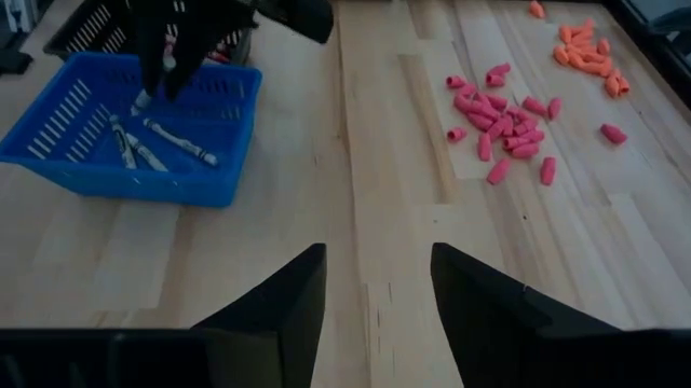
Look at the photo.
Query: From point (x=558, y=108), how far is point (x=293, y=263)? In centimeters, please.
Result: My estimate is 37.9 cm.
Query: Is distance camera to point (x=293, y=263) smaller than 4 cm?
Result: No
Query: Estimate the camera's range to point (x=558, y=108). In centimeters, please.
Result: 36.6 cm from the camera.
